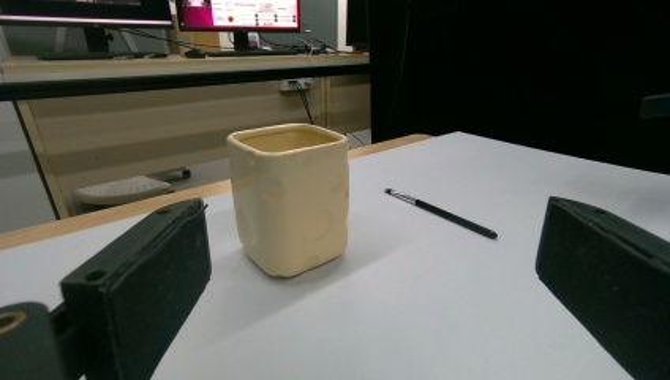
Question: If you measured the cup at <288, 197> with a tape, what would you get along its longest side, in centimetres? No need to be exact. Leave out the unit.
Answer: 13

Question: Does the cup at <288, 197> surpass 4 cm in width? Return a boolean.
Answer: True

Question: hey which is further back, the cup at <288, 197> or the brush at <443, 214>
Answer: brush

Question: How much is the distance from the brush at <443, 214> to the cup at <288, 197>, in centimetres? No need to be exact. Leave out the unit.
Answer: 21

